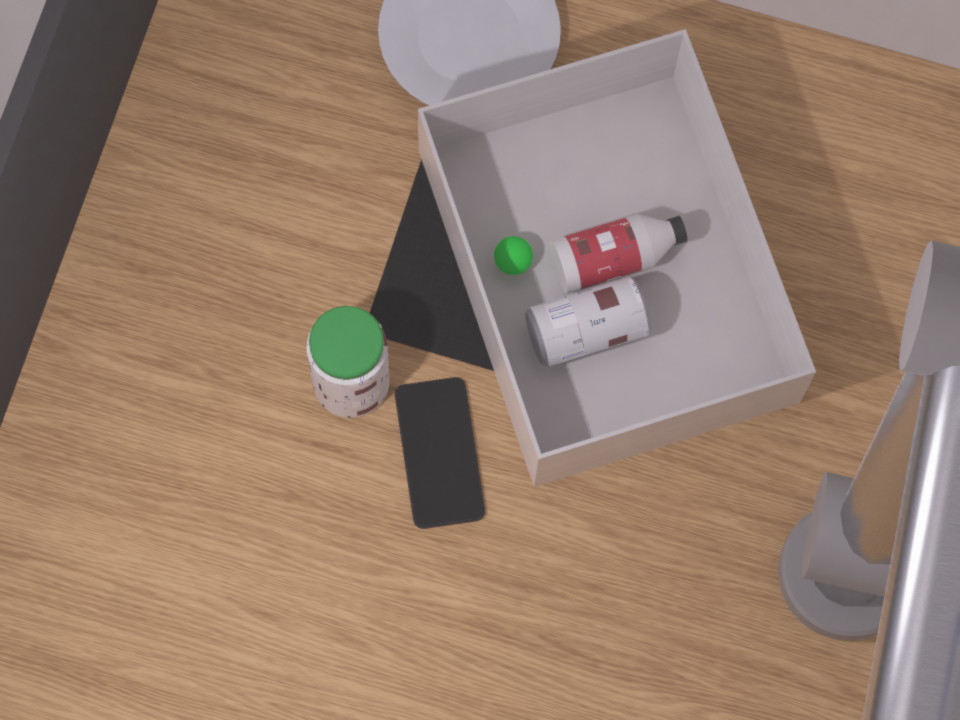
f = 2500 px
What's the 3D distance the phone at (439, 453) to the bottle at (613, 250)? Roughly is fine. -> 1 foot.
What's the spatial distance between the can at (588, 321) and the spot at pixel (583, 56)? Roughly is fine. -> 1 foot.
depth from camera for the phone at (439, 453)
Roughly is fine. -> 9 feet.
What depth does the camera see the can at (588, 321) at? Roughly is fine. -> 9 feet.
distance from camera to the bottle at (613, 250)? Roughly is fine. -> 9 feet.
